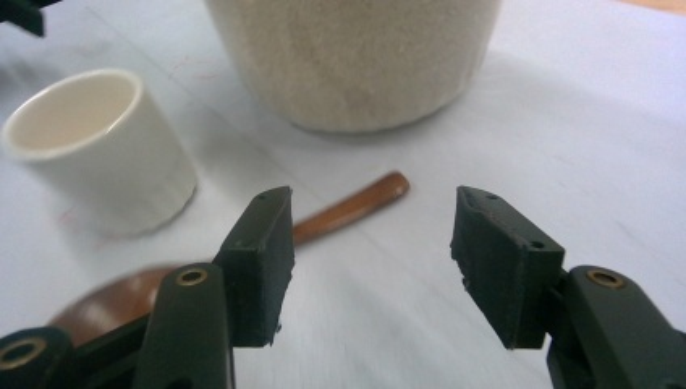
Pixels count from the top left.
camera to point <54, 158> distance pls 14.5 cm
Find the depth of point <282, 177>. 21.4 cm
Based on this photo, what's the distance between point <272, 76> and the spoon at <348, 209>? 8.2 cm
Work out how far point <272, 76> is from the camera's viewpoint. 18.7 cm
